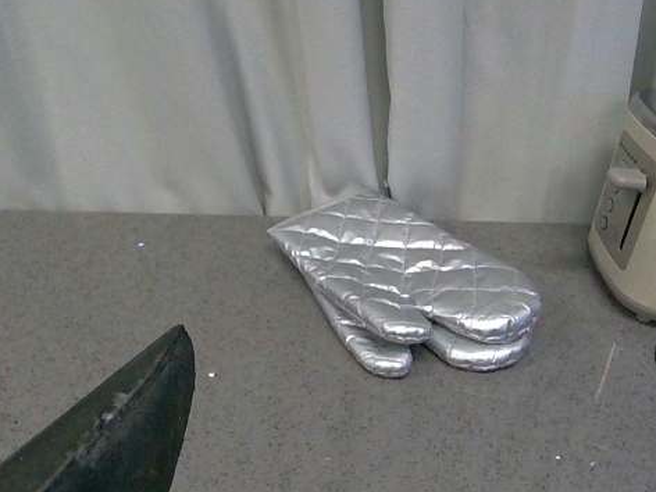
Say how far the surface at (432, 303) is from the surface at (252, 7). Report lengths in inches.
13.8 inches
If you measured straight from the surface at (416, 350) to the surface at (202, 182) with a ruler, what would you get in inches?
13.4 inches
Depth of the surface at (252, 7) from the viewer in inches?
22.4 inches
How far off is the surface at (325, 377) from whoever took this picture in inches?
18.7 inches
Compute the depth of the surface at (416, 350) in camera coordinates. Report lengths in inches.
19.5 inches
